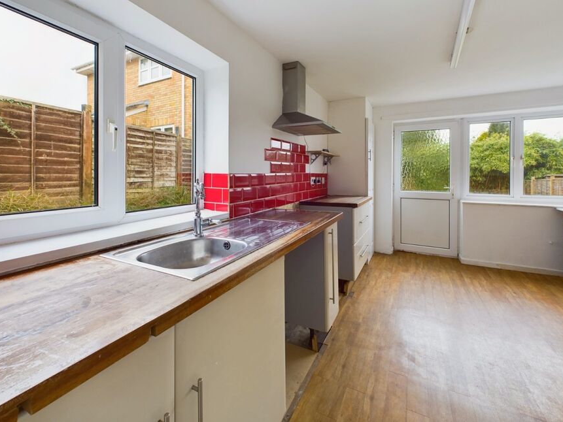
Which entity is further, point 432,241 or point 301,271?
point 432,241

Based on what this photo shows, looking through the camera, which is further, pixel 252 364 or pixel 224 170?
pixel 224 170

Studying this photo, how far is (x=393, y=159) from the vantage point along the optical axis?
454 cm

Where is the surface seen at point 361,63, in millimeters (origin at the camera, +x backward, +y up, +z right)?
(-2725, 1423, 768)

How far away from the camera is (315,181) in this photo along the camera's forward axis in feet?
11.8

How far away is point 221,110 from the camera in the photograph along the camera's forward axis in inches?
78.7

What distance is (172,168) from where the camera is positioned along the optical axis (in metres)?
1.89

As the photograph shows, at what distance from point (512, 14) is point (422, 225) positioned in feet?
10.2

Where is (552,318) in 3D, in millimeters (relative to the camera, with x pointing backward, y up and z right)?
(-2475, -942, 2374)

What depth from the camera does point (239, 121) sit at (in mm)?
2094

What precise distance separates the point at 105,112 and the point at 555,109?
497 centimetres

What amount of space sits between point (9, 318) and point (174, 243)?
29.0 inches

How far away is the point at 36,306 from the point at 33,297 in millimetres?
78

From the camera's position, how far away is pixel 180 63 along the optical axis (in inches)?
73.6

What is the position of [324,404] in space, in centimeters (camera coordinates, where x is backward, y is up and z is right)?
(-157, -107, 24)

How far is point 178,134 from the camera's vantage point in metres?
1.91

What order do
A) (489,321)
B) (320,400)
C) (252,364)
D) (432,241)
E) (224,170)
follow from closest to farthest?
(252,364) → (320,400) → (224,170) → (489,321) → (432,241)

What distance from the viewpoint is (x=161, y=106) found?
179 centimetres

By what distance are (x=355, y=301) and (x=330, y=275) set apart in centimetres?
92

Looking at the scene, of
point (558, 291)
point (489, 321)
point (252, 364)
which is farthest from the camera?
point (558, 291)

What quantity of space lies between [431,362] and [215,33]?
2.60 meters

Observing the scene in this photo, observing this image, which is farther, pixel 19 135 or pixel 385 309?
pixel 385 309

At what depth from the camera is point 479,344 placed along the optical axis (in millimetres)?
2099
